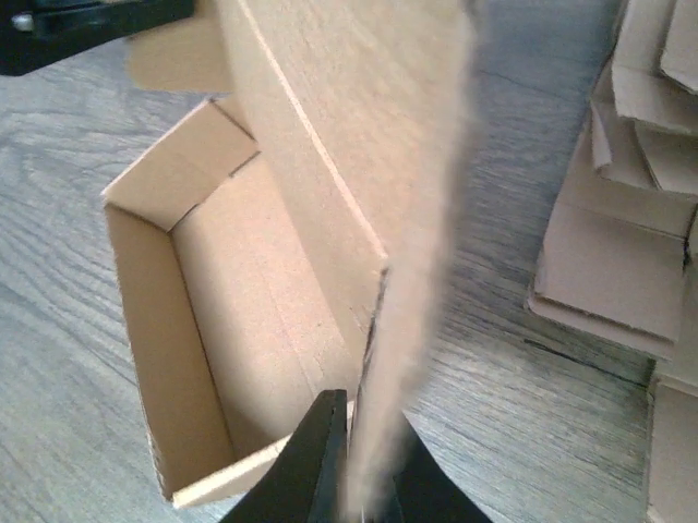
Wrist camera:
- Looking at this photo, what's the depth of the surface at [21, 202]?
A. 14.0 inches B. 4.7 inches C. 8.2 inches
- A. 14.0 inches
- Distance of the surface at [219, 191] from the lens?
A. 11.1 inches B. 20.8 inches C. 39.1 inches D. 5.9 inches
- A. 11.1 inches
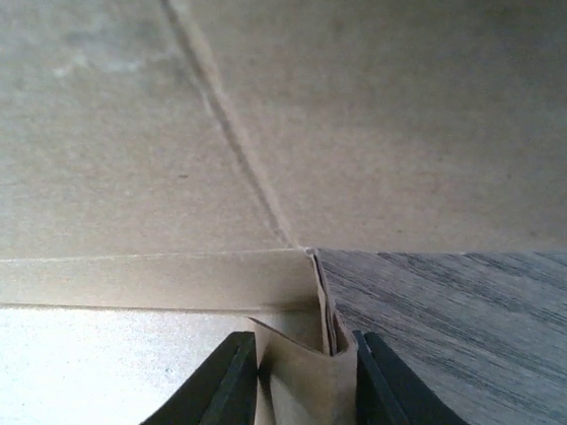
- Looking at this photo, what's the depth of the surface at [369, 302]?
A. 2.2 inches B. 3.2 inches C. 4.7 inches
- C. 4.7 inches
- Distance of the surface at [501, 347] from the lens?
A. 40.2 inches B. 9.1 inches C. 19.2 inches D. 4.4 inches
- D. 4.4 inches
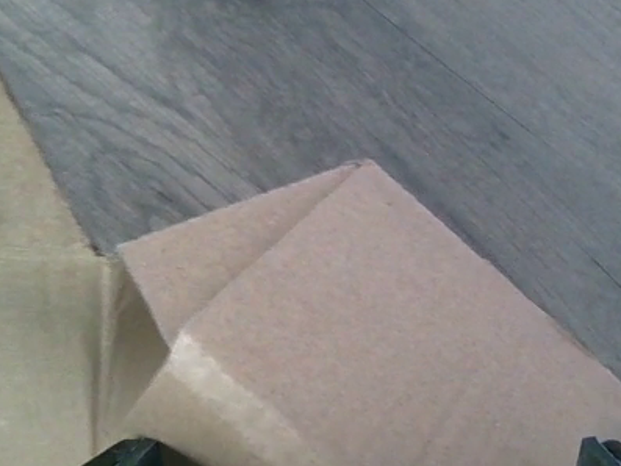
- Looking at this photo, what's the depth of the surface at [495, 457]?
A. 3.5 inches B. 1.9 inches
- A. 3.5 inches
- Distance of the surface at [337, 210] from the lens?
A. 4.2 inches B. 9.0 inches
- A. 4.2 inches
